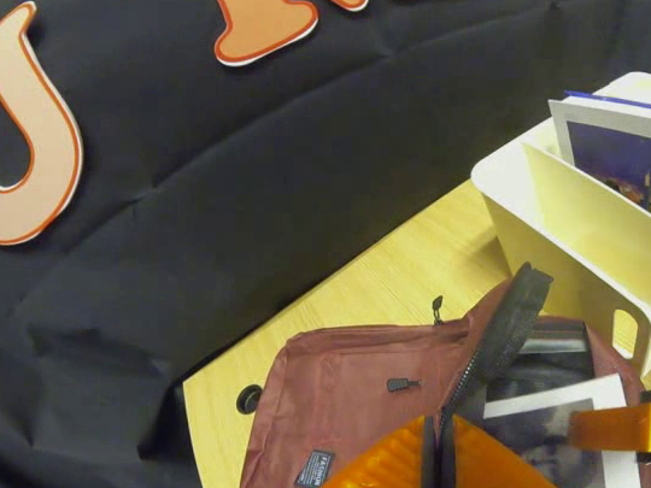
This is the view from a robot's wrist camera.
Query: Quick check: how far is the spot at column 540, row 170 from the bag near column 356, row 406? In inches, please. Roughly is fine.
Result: 14 inches
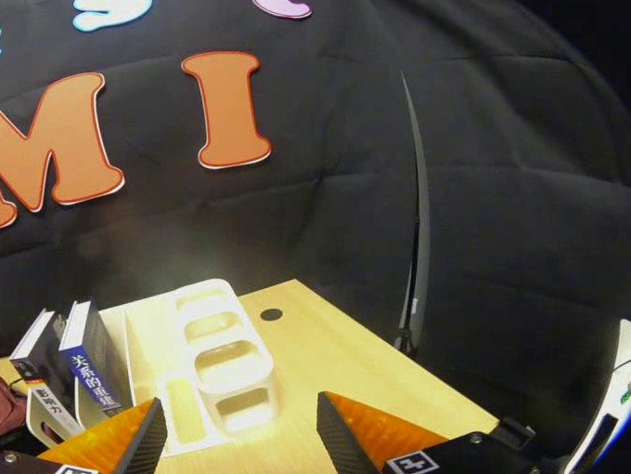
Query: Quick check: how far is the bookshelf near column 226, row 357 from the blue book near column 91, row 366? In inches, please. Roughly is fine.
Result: 7 inches
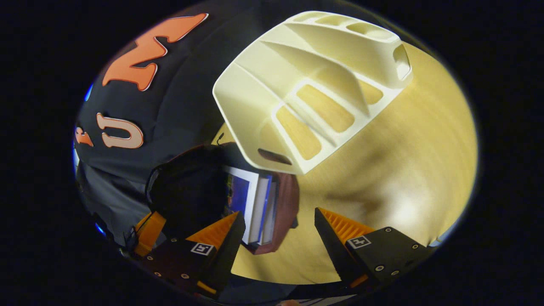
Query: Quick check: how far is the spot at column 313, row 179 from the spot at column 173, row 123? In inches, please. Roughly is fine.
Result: 23 inches
